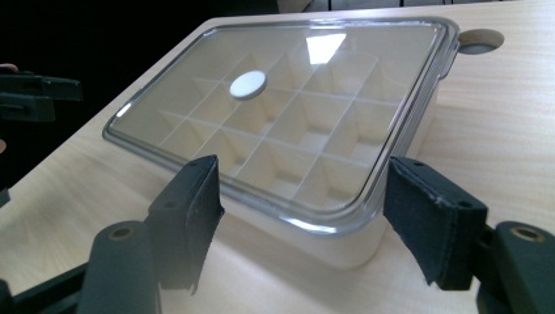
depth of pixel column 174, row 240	6.9cm
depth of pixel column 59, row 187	41.5cm
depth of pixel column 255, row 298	21.3cm
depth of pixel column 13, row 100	25.0cm
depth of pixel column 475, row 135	24.1cm
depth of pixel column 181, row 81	36.0cm
